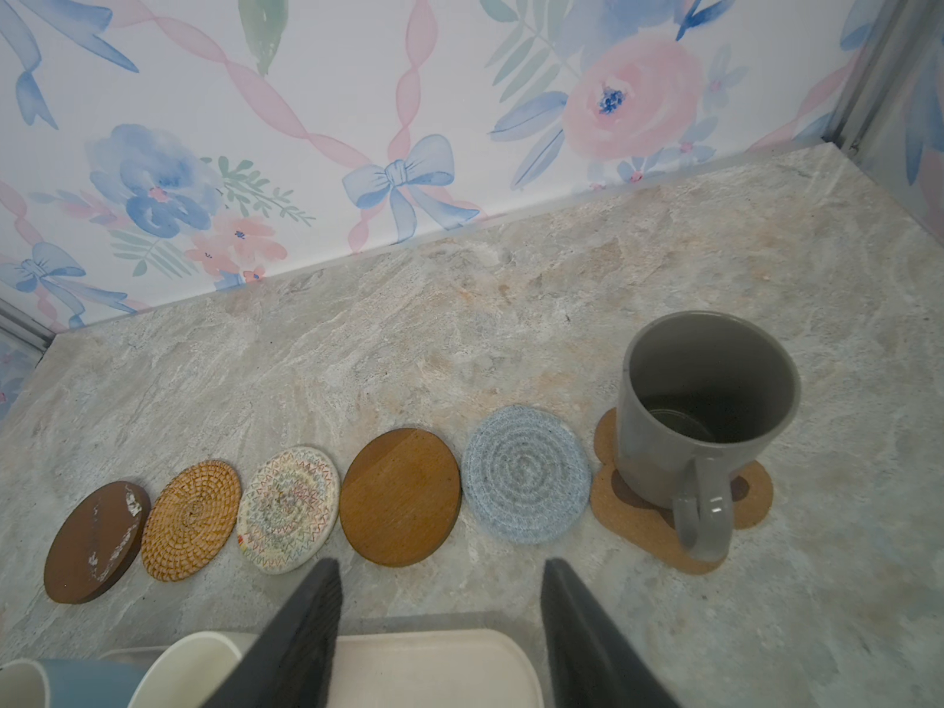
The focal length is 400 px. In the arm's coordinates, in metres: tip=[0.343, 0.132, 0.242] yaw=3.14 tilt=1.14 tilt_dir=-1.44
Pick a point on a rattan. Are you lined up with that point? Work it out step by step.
Rattan: pixel (192, 517)
Spot straight below the gripper: (529, 644)
Offset right in the picture ≈ -0.311 m
Offset up in the picture ≈ 0.105 m
Picture right, in the arm's axes = (cos(yaw), sin(yaw)) = (cos(3.14), sin(3.14)) = (-1.000, 0.002)
Picture up, in the arm's axes = (-sin(yaw), cos(yaw)) = (-0.002, -1.000)
Move = offset right × picture right + offset up × picture up = -0.311 × (-1.000, 0.002) + 0.105 × (-0.002, -1.000) = (0.311, -0.106) m
Target = tip + move = (0.343, 0.132) + (0.311, -0.106) = (0.654, 0.026) m
Distance to move = √(0.311² + (-0.106)²) = 0.329 m
Lined up (within 0.02 m)? 0.329 ≥ 0.02, so no
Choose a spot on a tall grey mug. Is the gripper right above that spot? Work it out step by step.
Tall grey mug: pixel (712, 382)
Spot straight below the gripper: (529, 644)
Offset right in the picture ≈ 0.145 m
Offset up in the picture ≈ 0.125 m
Picture right, in the arm's axes = (cos(yaw), sin(yaw)) = (cos(3.14), sin(3.14)) = (-1.000, 0.002)
Picture up, in the arm's axes = (-sin(yaw), cos(yaw)) = (-0.002, -1.000)
Move = offset right × picture right + offset up × picture up = 0.145 × (-1.000, 0.002) + 0.125 × (-0.002, -1.000) = (-0.145, -0.125) m
Target = tip + move = (0.343, 0.132) + (-0.145, -0.125) = (0.198, 0.007) m
Distance to move = √((-0.145)² + (-0.125)²) = 0.191 m
Lined up (within 0.02 m)? 0.191 ≥ 0.02, so no
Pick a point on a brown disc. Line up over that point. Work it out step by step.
Brown disc: pixel (401, 490)
Spot straight below the gripper: (529, 644)
Offset right in the picture ≈ -0.092 m
Offset up in the picture ≈ 0.104 m
Picture right, in the arm's axes = (cos(yaw), sin(yaw)) = (cos(3.14), sin(3.14)) = (-1.000, 0.002)
Picture up, in the arm's axes = (-sin(yaw), cos(yaw)) = (-0.002, -1.000)
Move = offset right × picture right + offset up × picture up = -0.092 × (-1.000, 0.002) + 0.104 × (-0.002, -1.000) = (0.092, -0.104) m
Target = tip + move = (0.343, 0.132) + (0.092, -0.104) = (0.435, 0.028) m
Distance to move = √(0.092² + (-0.104)²) = 0.139 m
Lined up before moving (within 0.02 m)? 0.139 ≥ 0.02, so no
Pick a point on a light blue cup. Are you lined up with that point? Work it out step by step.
Light blue cup: pixel (51, 682)
Spot straight below the gripper: (529, 644)
Offset right in the picture ≈ -0.275 m
Offset up in the picture ≈ -0.016 m
Picture right, in the arm's axes = (cos(yaw), sin(yaw)) = (cos(3.14), sin(3.14)) = (-1.000, 0.002)
Picture up, in the arm's axes = (-sin(yaw), cos(yaw)) = (-0.002, -1.000)
Move = offset right × picture right + offset up × picture up = -0.275 × (-1.000, 0.002) + (-0.016) × (-0.002, -1.000) = (0.275, 0.015) m
Target = tip + move = (0.343, 0.132) + (0.275, 0.015) = (0.618, 0.147) m
Distance to move = √(0.275² + 0.015²) = 0.275 m
Lined up (within 0.02 m)? 0.275 ≥ 0.02, so no
